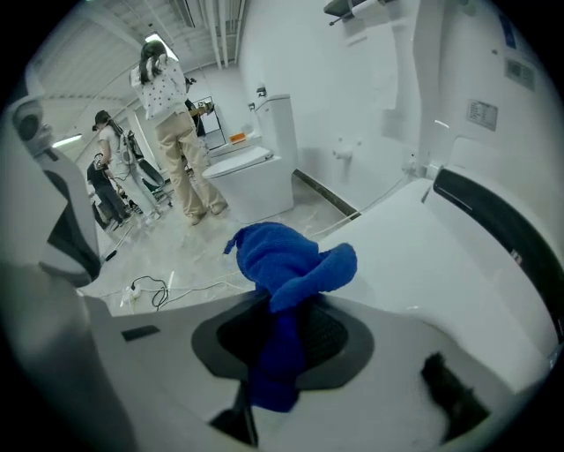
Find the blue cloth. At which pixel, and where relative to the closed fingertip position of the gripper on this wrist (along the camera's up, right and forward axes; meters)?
[286,260], offset (0.026, 0.009, -0.008)

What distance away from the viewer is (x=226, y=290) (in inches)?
23.57

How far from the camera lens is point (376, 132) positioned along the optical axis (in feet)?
1.35

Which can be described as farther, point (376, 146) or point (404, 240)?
point (376, 146)

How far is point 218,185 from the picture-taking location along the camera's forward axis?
29.25 inches

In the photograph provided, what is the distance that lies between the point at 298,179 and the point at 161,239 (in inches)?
59.16

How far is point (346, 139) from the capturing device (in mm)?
588

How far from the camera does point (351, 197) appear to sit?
0.74 m

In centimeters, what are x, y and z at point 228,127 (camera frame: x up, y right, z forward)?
(262.8, -148.6, 295.5)

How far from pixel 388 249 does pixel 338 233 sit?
0.06 meters

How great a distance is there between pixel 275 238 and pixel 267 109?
2.597 feet

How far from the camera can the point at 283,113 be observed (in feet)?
1.88

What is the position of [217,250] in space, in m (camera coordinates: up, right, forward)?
(-0.163, -0.438, 0.813)

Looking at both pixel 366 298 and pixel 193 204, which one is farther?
pixel 193 204

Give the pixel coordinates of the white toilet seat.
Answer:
(423,256)

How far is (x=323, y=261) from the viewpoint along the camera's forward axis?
0.09m

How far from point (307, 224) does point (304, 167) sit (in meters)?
0.65

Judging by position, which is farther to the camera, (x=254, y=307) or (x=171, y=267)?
(x=171, y=267)

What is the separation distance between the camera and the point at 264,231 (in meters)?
0.11
